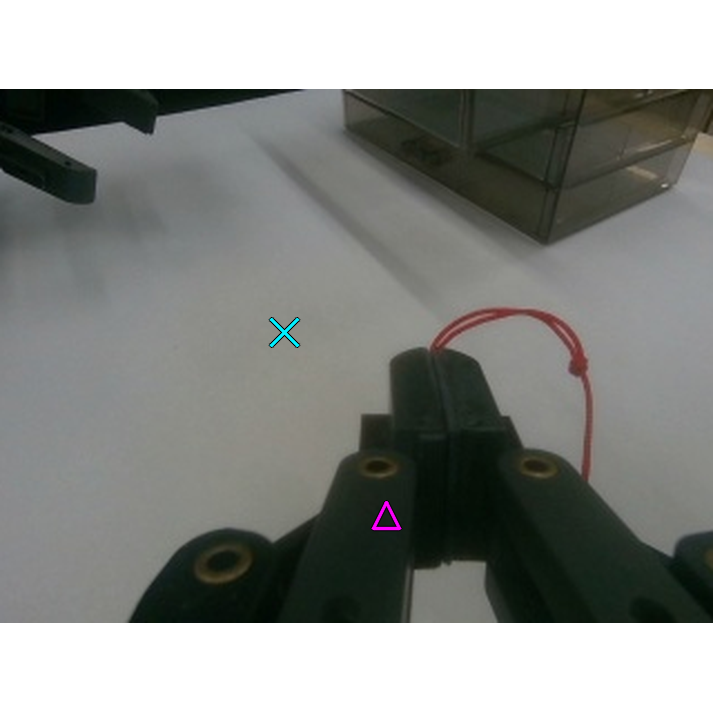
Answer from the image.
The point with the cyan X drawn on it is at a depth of 0.245 meters.
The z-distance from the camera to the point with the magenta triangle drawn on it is 0.061 meters.
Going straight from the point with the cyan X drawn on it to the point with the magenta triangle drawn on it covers 0.191 meters.
